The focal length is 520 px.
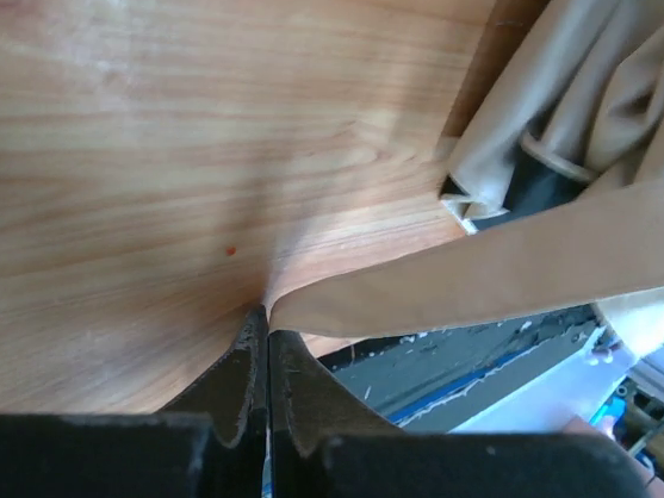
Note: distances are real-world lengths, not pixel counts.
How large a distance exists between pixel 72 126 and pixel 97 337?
0.173 ft

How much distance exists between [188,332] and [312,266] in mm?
42

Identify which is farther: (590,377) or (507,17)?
(590,377)

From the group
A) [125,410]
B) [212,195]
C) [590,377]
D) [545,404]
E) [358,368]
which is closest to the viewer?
[212,195]

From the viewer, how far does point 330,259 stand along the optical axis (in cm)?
15.9

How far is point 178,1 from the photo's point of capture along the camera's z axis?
87 mm

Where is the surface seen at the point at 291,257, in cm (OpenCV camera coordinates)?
(-1.2, 0.3, 14.6)

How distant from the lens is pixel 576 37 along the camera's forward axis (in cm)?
14.9

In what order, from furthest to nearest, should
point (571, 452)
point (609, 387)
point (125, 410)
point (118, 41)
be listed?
1. point (609, 387)
2. point (125, 410)
3. point (118, 41)
4. point (571, 452)

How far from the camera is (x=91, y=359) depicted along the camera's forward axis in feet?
0.388

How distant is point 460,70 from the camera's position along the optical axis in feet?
0.487

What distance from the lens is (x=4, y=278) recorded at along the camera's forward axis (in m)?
0.092

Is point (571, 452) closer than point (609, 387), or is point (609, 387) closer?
point (571, 452)

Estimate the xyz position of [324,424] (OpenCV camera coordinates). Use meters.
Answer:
(-0.001, 0.025, 0.073)

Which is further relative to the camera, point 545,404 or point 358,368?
point 545,404

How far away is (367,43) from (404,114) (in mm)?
28

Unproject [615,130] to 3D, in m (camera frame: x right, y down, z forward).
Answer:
(0.076, -0.032, 0.148)

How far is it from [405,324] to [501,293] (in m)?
0.024

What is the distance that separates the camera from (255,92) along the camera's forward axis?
10.8 centimetres

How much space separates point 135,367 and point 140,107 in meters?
0.070

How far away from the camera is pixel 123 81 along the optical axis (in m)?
0.088

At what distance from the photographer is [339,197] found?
0.144 m

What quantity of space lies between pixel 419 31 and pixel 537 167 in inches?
2.31
